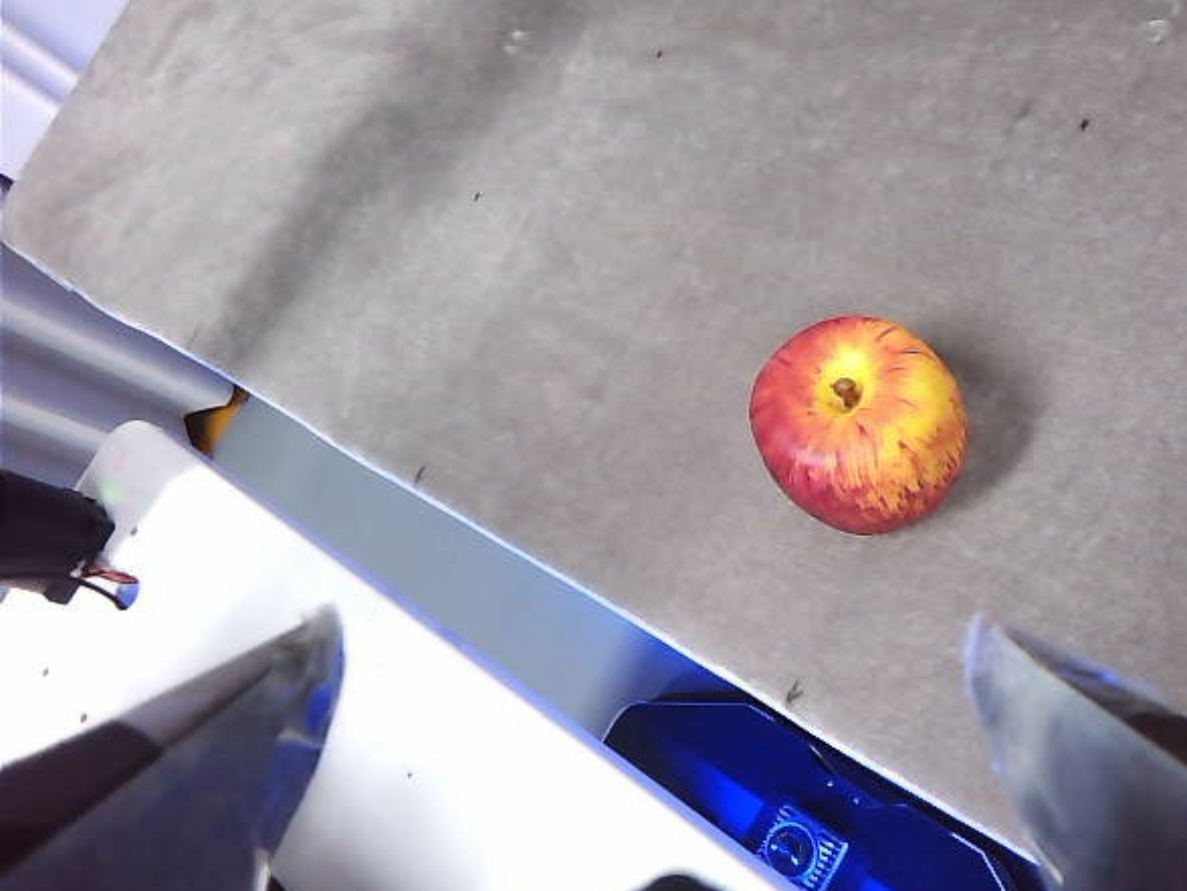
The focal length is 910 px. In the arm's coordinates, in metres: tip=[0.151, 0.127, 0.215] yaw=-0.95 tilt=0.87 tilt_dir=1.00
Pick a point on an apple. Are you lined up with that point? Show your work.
Apple: at (858, 425)
Spot straight below the gripper: (903, 775)
Gap right in the picture ≈ 0.007 m (measured in the arm's xy plane; from this camera angle, the point appears left of the landing spot)
Gap up in the picture ≈ 0.099 m
Picture right, in the arm's axes = (cos(yaw), sin(yaw)) = (cos(-0.95), sin(-0.95)) = (0.582, -0.813)
Picture up, in the arm's axes = (-sin(yaw), cos(yaw)) = (0.813, 0.582)
Move = gap right · picture right + gap up · picture up = 0.007 · (0.582, -0.813) + 0.099 · (0.813, 0.582) = (0.085, 0.052) m
New position = tip + move = (0.151, 0.127) + (0.085, 0.052) = (0.236, 0.179) m
Length of the move = √(0.085² + 0.052²) = 0.100 m
Lined up (within 0.02 m)? 0.100 ≥ 0.02, so no
